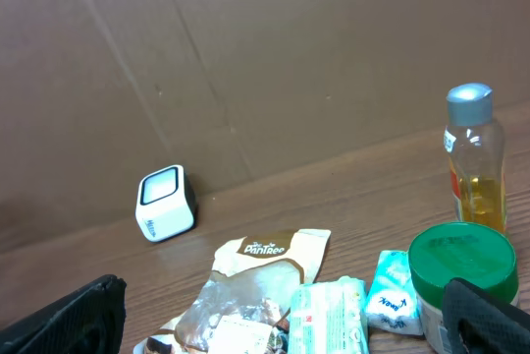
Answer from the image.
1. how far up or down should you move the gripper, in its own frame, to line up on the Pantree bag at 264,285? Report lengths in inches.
down: 7 inches
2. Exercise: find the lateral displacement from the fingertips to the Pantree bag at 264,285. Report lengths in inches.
left: 1 inch
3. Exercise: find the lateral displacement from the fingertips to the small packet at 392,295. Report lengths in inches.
right: 3 inches
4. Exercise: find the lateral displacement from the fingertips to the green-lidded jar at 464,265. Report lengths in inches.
right: 4 inches
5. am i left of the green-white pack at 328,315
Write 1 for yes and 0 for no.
1
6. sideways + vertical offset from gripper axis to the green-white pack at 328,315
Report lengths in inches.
right: 1 inch; down: 6 inches
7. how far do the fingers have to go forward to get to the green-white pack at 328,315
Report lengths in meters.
~0.13 meters
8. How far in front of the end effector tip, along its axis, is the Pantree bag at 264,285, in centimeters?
~18 centimeters
